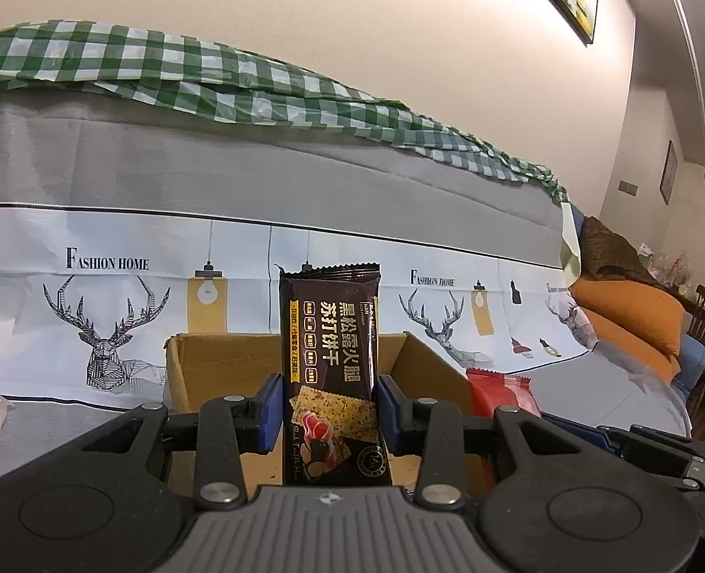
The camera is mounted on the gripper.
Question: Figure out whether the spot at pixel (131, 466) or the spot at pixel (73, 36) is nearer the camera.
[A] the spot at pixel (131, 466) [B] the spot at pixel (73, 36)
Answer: A

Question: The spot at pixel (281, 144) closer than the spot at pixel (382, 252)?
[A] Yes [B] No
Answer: A

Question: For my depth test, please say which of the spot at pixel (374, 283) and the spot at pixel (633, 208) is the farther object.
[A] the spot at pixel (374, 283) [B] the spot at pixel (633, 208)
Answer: B

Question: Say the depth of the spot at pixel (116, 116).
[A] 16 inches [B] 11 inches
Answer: A

